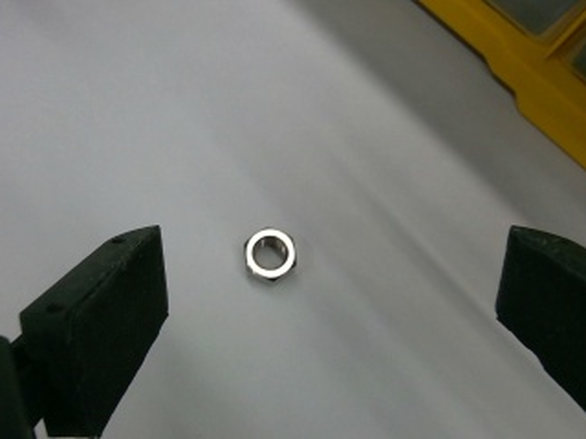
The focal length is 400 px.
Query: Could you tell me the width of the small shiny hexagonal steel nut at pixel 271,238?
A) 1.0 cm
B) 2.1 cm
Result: B
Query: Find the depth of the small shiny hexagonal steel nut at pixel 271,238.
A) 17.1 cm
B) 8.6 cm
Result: A
